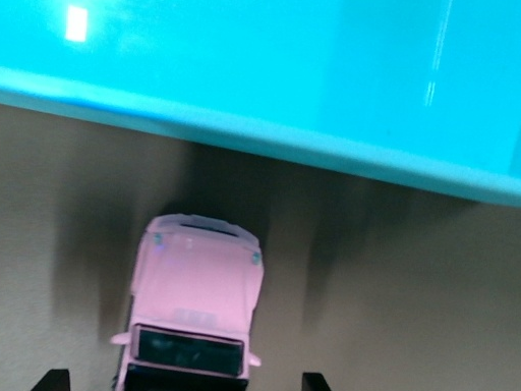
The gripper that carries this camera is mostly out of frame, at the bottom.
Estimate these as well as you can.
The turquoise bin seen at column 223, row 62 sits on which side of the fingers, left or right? I'd say right.
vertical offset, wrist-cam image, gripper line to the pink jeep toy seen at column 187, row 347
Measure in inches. Estimate: 0.9 inches up.
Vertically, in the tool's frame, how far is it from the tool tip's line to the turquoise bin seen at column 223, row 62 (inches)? You need 5.4 inches up.
